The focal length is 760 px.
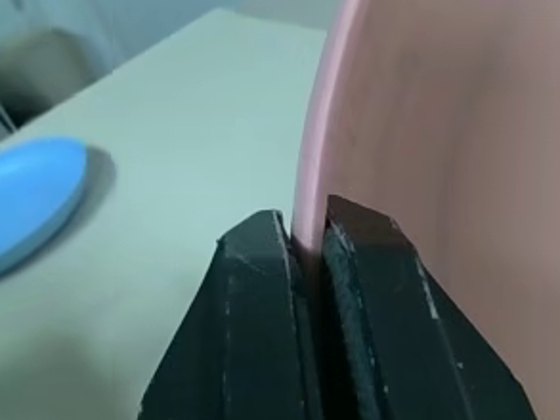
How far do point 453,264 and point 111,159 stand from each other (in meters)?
0.582

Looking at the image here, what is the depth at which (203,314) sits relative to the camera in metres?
0.071

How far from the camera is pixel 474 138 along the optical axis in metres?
0.124

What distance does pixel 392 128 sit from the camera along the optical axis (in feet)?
0.365

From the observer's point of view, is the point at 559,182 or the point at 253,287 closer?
the point at 253,287

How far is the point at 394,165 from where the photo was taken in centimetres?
11.3

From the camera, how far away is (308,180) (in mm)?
84

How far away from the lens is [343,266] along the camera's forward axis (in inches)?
3.07

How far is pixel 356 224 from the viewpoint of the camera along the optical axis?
0.082 meters

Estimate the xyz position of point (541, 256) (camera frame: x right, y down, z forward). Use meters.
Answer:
(0.043, 0.008, 0.129)

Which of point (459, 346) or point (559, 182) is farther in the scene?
point (559, 182)

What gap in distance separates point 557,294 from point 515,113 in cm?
3.1

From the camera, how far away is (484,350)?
70mm

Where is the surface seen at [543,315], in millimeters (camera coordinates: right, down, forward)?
(43, 17, 129)

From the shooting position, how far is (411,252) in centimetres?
7.8

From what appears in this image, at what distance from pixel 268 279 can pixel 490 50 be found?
0.226ft

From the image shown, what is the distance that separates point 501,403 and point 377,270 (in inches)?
0.66

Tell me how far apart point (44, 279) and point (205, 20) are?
0.422 metres

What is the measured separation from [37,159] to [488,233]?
632 mm

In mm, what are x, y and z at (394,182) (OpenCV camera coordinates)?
(17, -4, 113)
